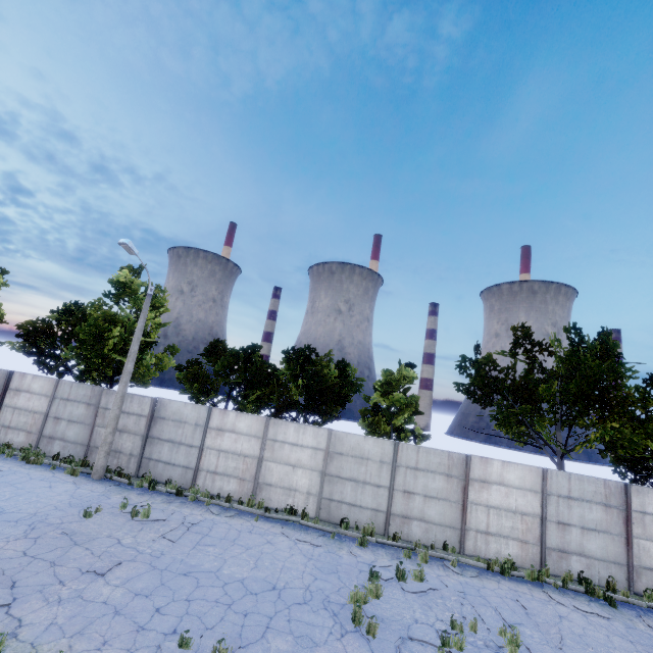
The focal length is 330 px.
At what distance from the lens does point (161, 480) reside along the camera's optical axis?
1508cm

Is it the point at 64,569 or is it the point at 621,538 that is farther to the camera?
the point at 621,538

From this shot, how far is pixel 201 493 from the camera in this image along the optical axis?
46.3 feet

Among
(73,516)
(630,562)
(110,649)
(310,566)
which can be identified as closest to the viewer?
(110,649)

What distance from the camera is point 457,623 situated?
8086 mm

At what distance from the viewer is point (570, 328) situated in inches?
634

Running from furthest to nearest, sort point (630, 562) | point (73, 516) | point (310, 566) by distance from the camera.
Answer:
point (630, 562) > point (73, 516) > point (310, 566)

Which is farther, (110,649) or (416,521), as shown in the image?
(416,521)

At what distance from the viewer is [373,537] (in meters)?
13.0

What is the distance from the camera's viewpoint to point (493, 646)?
25.4ft

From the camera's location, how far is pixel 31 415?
16797 mm

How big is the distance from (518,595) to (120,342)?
2035 centimetres

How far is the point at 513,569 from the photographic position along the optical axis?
38.7 ft

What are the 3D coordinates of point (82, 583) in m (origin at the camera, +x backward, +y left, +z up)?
(-7.61, 5.70, -5.98)

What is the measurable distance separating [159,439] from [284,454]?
20.1 ft

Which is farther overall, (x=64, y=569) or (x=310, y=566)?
(x=310, y=566)

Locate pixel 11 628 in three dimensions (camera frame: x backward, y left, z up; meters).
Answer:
(-6.09, 5.87, -5.63)

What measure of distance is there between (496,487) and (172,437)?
47.0 ft

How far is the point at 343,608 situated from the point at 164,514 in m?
7.31

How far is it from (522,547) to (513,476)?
98.4 inches

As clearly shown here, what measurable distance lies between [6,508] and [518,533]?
17.9 meters

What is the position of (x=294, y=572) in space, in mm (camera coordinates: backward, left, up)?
(-9508, 936, -7175)

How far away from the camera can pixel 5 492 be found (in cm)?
1159
